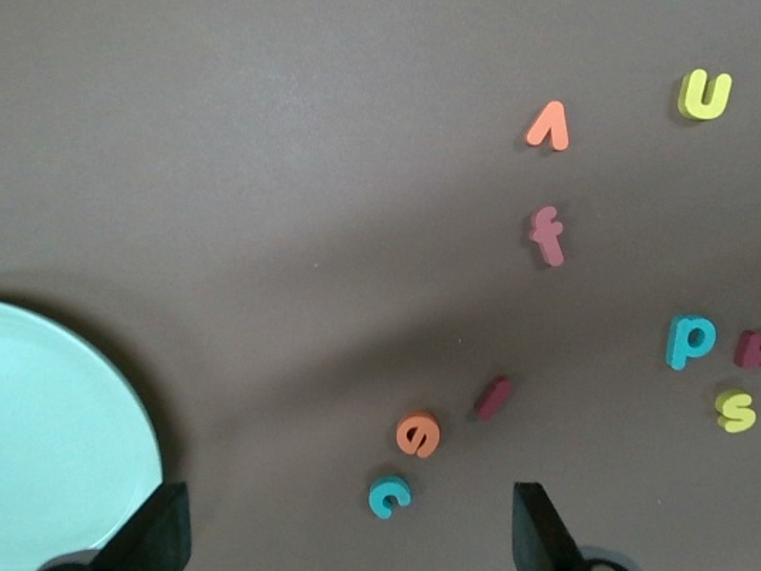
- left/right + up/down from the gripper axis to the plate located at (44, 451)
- 19 centimetres left, 4 centimetres down.
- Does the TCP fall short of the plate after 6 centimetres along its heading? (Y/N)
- Y.
